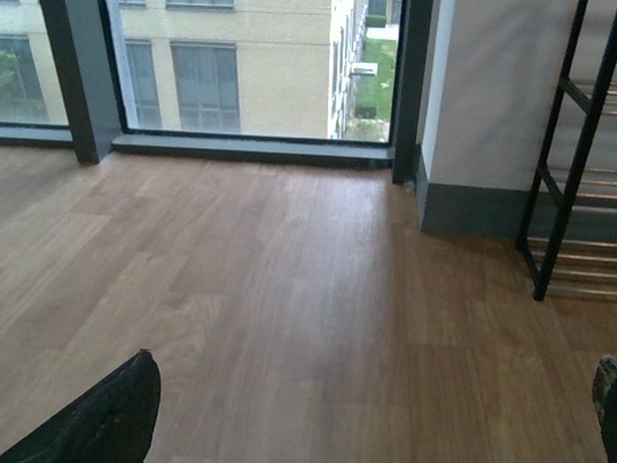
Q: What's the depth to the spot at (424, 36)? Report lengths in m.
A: That's 1.250 m.
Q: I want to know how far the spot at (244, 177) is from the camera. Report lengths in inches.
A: Around 56.4 in.
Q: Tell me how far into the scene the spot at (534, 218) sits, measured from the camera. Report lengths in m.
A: It's about 1.126 m away.
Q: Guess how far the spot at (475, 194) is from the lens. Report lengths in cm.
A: Roughly 113.0 cm.
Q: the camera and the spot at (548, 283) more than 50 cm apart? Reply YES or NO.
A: YES.
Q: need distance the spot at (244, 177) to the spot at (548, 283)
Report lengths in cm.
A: About 81.2 cm, straight-line.
